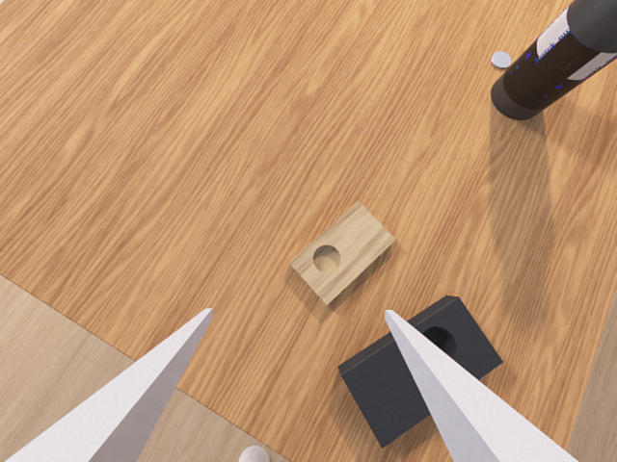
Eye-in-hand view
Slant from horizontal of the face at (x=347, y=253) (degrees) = 0 deg
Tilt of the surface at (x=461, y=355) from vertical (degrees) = 89 deg
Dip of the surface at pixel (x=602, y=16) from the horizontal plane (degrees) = 64 deg
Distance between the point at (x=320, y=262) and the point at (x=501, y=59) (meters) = 0.27 metres
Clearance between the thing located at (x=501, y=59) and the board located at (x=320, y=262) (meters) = 0.20 metres
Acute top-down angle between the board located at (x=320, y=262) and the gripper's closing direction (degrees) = 43 deg
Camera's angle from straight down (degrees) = 11 deg
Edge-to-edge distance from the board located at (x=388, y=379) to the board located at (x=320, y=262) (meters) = 0.04 metres
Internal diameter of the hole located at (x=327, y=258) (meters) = 0.02 metres
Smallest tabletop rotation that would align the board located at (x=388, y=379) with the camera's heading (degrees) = 56 deg
